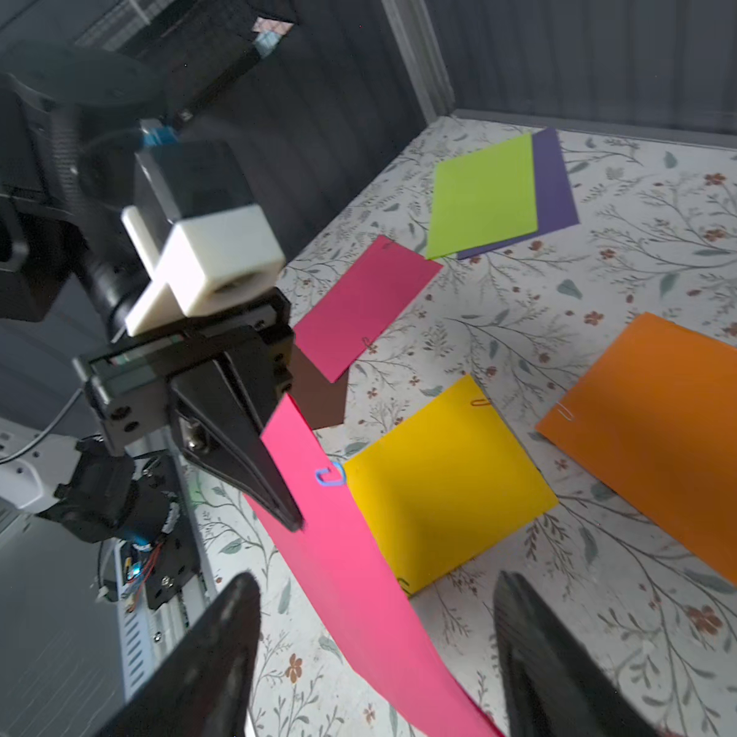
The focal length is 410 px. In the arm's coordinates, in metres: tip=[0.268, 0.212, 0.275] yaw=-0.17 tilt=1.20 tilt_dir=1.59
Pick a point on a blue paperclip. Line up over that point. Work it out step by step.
Blue paperclip: at (330, 474)
Where the gripper would land: (551, 688)
Offset right in the image: about -0.034 m
Offset up in the image: about 0.047 m
Image right, in the arm's axes = (cos(yaw), sin(yaw)) = (cos(-0.17), sin(-0.17)) = (0.986, -0.169)
Image up, in the arm's axes = (-sin(yaw), cos(yaw)) = (0.169, 0.986)
Move = offset right * image right + offset up * image up = -0.034 * (0.986, -0.169) + 0.047 * (0.169, 0.986) = (-0.026, 0.052) m
New position = tip + move = (0.268, 0.212) + (-0.026, 0.052) = (0.242, 0.264) m
Length of the move = sqrt((-0.026)^2 + 0.052^2) = 0.058 m
Lined up before moving (within 0.02 m)? 0.058 >= 0.02, so no
